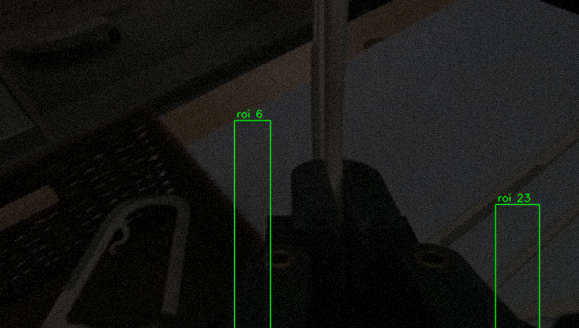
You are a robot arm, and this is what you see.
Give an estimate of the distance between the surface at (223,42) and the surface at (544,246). 1613 millimetres.
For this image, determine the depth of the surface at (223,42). 1762 millimetres.
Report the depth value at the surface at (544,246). 351 millimetres.
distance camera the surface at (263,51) 1691 millimetres.
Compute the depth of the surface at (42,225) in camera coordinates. 329 millimetres.
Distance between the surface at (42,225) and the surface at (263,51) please 1459 millimetres.
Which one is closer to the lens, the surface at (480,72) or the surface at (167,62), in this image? The surface at (480,72).
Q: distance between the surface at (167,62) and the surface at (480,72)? 1412 millimetres.
